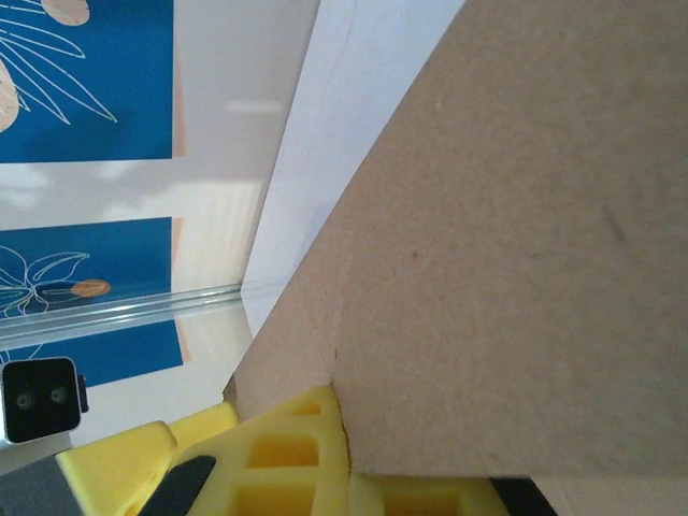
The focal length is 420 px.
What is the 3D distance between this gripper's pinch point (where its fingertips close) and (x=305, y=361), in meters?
0.017

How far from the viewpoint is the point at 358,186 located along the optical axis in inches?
2.92

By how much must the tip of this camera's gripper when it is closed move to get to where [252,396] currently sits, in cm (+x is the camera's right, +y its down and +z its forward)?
(-3.9, 2.5, 8.5)

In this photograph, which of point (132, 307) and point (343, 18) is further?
point (132, 307)

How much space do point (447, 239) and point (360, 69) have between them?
34.0 centimetres

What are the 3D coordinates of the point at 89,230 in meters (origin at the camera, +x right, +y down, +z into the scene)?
(-0.366, -0.040, 0.609)

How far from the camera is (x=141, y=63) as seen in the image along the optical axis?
1.406 ft

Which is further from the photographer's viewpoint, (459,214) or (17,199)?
(17,199)

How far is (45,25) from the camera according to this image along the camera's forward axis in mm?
371

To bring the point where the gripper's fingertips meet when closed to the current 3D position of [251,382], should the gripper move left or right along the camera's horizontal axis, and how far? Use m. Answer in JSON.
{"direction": "left", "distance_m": 0.040}

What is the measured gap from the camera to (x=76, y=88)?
428 mm

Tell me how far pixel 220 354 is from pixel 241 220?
29.1 cm

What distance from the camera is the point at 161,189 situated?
0.588 m

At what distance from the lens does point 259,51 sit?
46.2 centimetres

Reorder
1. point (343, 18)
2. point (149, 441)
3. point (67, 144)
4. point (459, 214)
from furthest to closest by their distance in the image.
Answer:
point (67, 144) > point (343, 18) > point (149, 441) > point (459, 214)

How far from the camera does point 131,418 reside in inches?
28.68

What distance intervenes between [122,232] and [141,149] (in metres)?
0.173

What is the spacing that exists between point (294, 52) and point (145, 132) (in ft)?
0.656

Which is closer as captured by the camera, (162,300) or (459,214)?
(459,214)

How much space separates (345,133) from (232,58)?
0.172 meters

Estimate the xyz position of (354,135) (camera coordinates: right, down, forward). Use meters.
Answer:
(0.011, -0.110, 0.381)

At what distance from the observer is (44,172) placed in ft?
1.638

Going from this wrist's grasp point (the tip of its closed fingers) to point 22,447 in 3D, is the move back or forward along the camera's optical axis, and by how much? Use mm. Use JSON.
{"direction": "forward", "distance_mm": 115}

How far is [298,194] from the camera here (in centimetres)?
51.6

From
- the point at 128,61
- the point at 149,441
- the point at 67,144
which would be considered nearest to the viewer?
the point at 149,441

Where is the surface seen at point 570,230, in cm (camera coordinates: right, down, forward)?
(2.3, -0.3, 4.2)

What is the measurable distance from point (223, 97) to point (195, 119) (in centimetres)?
4.6
